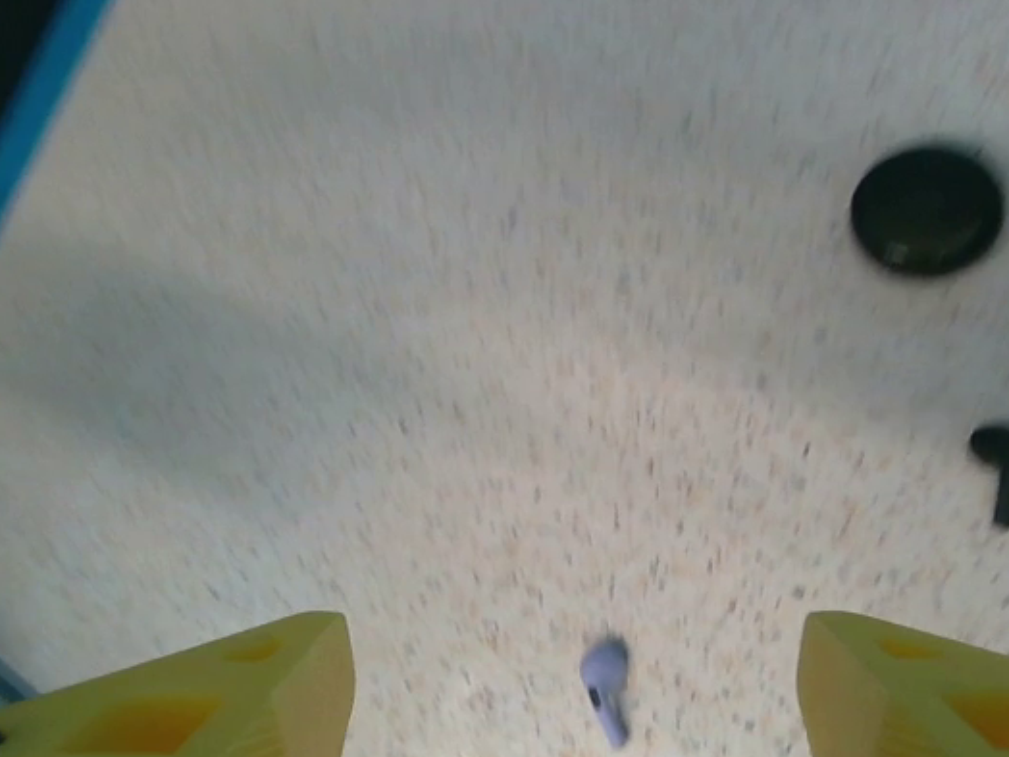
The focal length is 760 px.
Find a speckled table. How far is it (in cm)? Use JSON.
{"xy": [426, 286], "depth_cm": 35.0}
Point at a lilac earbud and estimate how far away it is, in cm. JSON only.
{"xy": [605, 692], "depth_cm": 26.1}
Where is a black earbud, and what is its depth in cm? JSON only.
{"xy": [1006, 474], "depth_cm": 23.2}
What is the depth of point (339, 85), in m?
0.412
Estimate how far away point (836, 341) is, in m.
0.270
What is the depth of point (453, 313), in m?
0.340
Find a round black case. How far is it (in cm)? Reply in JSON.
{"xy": [927, 208], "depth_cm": 25.2}
